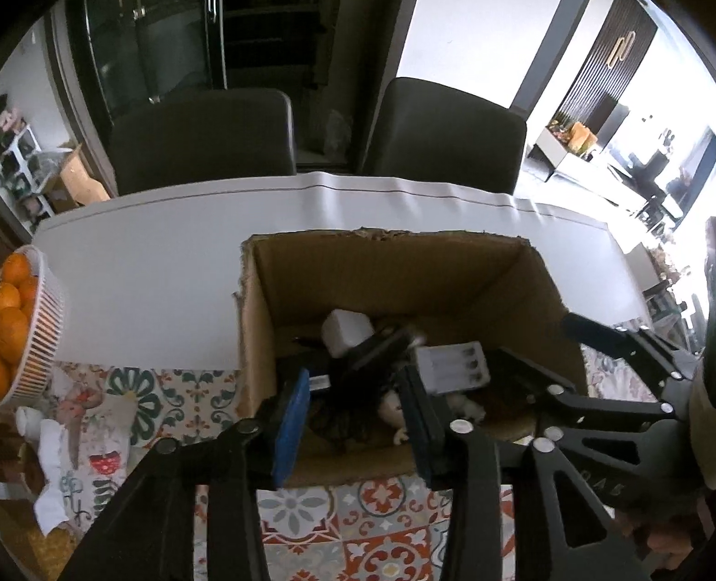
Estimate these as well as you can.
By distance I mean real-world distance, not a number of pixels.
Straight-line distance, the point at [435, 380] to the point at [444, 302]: 0.09 meters.
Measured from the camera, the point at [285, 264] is 0.19 meters away.
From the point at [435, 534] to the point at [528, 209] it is 0.58 meters.
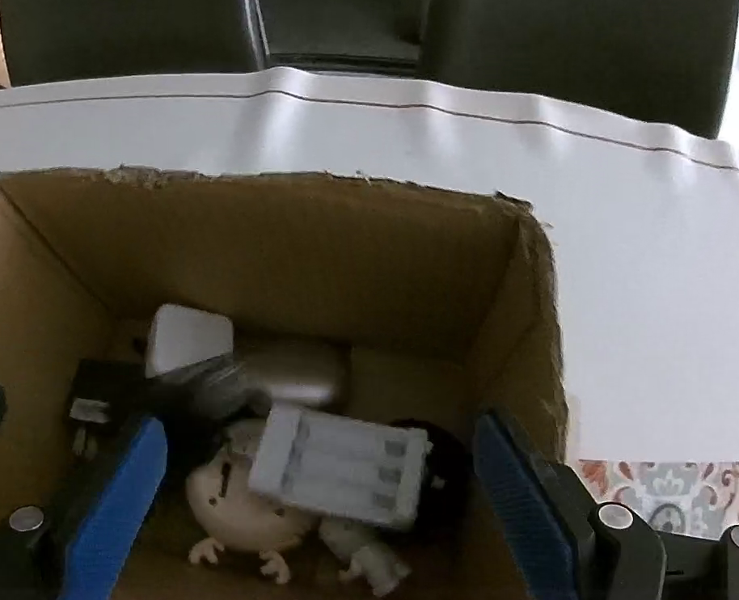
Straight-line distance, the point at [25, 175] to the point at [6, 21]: 0.50 meters.
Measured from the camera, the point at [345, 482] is 0.21 meters away.
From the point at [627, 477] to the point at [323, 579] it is 0.19 meters.
